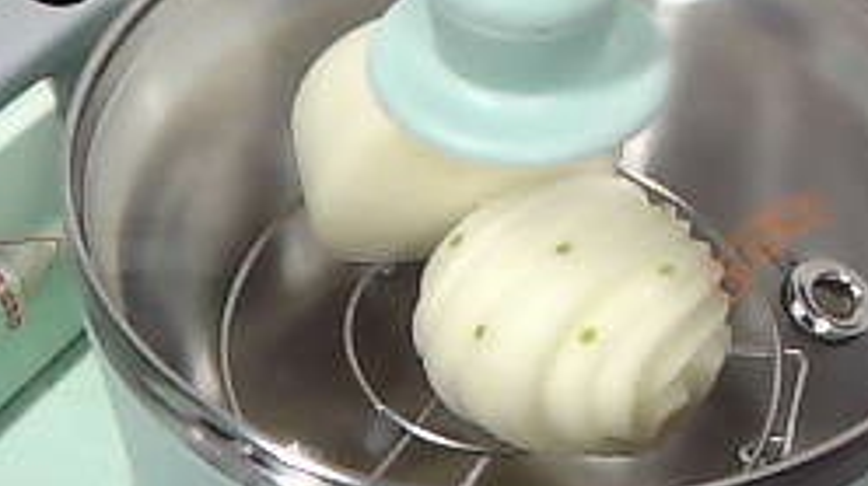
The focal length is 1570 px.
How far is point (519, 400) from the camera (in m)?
0.273
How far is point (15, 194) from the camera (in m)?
0.340
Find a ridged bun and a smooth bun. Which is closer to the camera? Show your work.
Ridged bun: pixel (572, 316), depth ≈ 27.1 cm
Smooth bun: pixel (362, 145), depth ≈ 30.7 cm
Compare the depths: 27.1 < 30.7
Closer: ridged bun
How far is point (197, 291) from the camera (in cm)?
30.0
